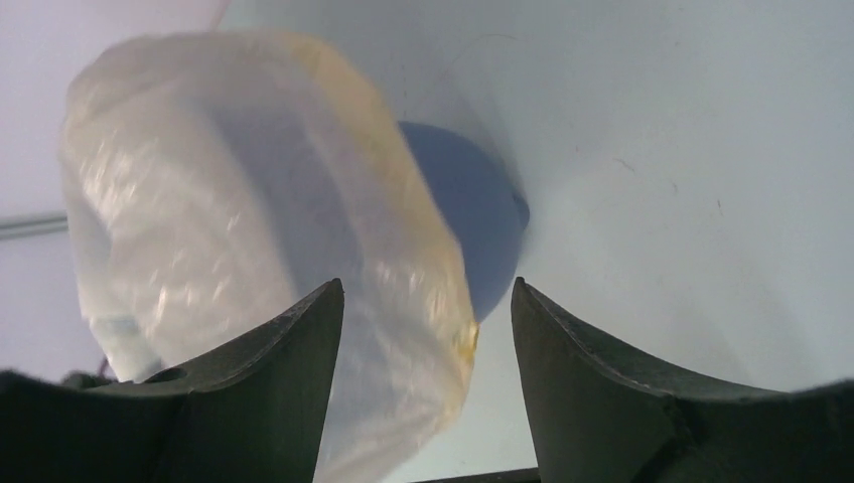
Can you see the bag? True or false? True.
